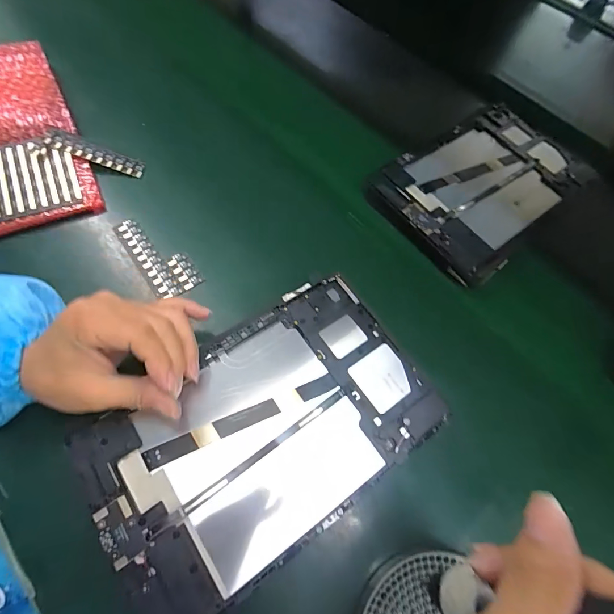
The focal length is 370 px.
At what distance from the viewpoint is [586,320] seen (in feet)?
1.20

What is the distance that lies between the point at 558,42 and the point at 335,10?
0.42 metres

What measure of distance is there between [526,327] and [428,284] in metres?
0.10

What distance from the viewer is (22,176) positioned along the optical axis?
1.168 ft

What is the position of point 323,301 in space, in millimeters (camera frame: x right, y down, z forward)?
(14, -5, 313)

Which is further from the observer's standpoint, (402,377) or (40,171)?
(40,171)

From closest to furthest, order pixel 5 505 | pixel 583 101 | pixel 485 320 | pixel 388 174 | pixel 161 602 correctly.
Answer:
pixel 161 602
pixel 5 505
pixel 485 320
pixel 388 174
pixel 583 101

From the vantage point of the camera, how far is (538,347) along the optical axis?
1.157ft

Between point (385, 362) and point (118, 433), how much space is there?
0.660 ft

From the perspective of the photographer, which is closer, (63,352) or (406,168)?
(63,352)

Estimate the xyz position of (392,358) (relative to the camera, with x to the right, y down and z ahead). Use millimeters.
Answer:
(68, 41, 298)

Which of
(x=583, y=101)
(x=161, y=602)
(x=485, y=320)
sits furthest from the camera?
(x=583, y=101)

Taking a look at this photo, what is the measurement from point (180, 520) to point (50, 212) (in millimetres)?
297

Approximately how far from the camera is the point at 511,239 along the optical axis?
14.77 inches

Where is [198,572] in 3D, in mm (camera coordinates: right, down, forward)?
(-66, 161, 226)

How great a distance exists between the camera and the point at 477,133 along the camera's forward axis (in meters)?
0.44

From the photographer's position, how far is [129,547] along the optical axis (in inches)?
8.98

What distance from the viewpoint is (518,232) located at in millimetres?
380

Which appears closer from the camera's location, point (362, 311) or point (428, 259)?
point (362, 311)

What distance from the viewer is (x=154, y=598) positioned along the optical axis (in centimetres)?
21.9

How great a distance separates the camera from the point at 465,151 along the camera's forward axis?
0.42 metres

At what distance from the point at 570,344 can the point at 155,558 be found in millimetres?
385

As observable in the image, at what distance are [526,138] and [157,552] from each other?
545mm
